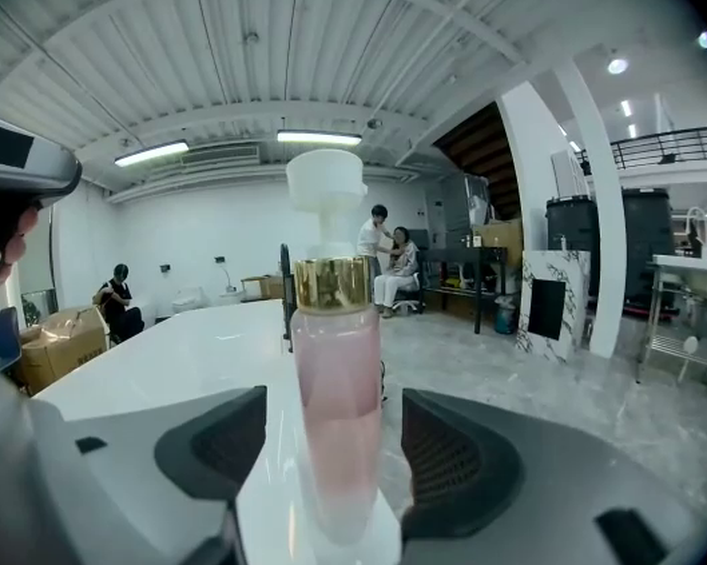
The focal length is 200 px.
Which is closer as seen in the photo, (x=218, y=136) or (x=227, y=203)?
(x=218, y=136)

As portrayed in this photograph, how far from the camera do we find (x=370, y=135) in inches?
124.91

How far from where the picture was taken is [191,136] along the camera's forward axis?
85.73 inches

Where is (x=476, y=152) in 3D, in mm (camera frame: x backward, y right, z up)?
(-3024, 2220, 2287)

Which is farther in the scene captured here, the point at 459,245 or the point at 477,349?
the point at 459,245

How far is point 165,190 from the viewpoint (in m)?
2.822

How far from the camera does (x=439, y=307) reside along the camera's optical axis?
3204 mm

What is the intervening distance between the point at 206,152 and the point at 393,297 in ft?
12.413

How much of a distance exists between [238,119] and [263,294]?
272.0 cm

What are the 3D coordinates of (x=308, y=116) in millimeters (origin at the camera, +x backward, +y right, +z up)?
(-2268, -554, 2262)

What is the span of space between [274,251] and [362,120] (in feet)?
9.064

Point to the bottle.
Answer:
(336, 390)

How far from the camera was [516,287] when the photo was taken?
2.301 m

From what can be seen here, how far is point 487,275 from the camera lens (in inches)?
108.42

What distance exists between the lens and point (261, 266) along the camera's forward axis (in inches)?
146.88

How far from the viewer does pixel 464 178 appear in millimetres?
2751

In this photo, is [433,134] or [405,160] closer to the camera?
[433,134]

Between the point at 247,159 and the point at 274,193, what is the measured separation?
2.868 ft
